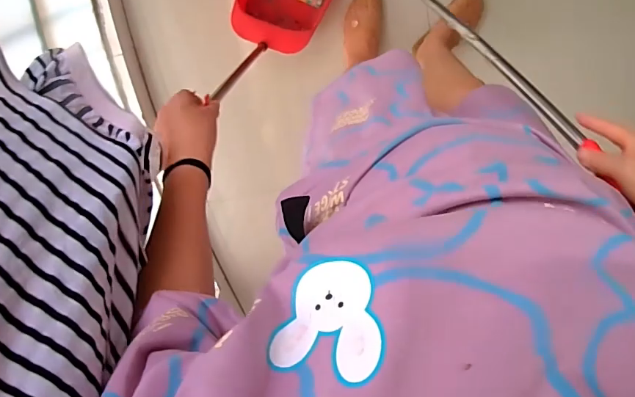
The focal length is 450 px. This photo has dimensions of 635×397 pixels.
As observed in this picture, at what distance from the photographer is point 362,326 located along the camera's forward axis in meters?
0.198

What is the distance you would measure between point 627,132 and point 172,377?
0.454 meters

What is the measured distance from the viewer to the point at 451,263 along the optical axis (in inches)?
8.37

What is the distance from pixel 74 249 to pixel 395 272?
0.215 metres

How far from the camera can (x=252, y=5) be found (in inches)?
44.06

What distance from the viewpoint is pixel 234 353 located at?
0.187 meters

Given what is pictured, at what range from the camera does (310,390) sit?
188mm

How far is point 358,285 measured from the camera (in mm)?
215

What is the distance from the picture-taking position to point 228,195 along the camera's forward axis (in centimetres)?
169.7

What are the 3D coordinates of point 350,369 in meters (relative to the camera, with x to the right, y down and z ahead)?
(0.012, 0.073, 0.182)

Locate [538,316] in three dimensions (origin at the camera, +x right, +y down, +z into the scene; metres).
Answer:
(0.096, 0.055, 0.180)

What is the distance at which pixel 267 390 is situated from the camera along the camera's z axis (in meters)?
0.186

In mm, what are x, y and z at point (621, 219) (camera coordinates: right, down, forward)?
(195, 17, 245)

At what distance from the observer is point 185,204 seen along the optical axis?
17.15 inches
